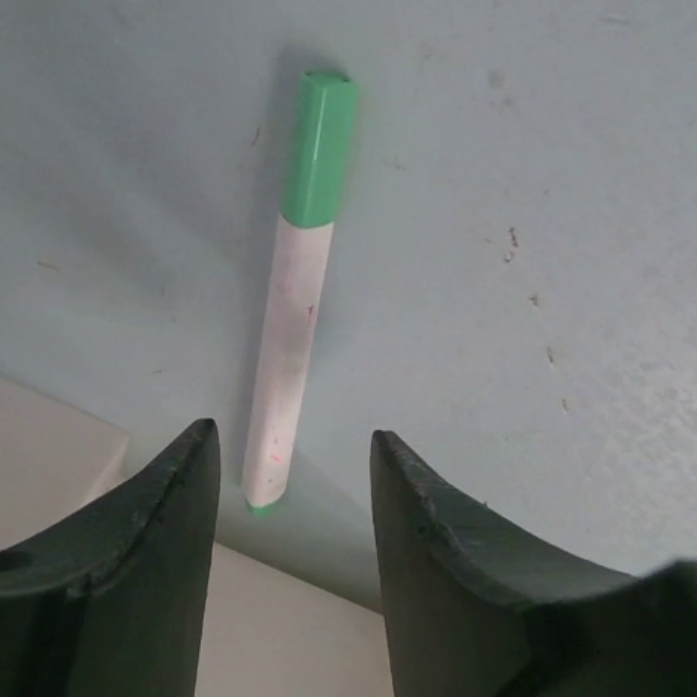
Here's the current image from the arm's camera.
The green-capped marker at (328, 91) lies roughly 75 millimetres from the fingertips.
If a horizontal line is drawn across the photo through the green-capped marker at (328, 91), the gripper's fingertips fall below it.
